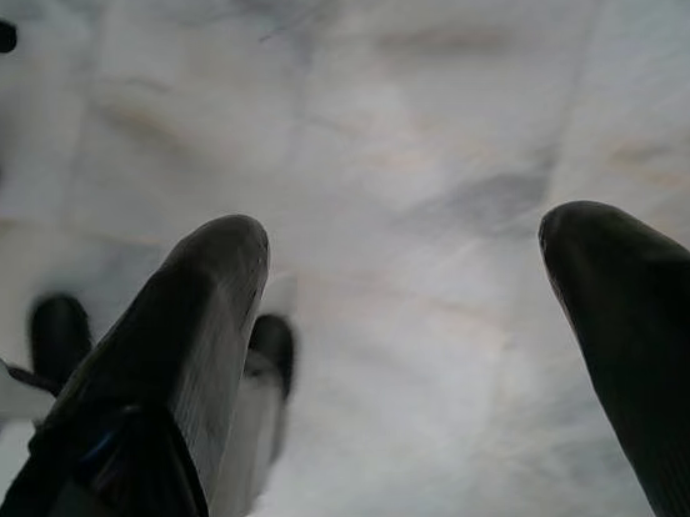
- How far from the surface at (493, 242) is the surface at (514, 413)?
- approx 214 mm
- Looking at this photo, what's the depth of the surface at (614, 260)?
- Somewhere near 79 mm.
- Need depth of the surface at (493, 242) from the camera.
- Estimated at 618 mm.
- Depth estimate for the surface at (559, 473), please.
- The camera is 645 mm from the surface at (559, 473).
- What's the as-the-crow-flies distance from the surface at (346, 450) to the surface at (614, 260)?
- Close to 609 mm.
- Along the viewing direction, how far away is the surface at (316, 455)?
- Approximately 638 mm.
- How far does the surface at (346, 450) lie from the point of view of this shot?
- Its depth is about 637 mm.
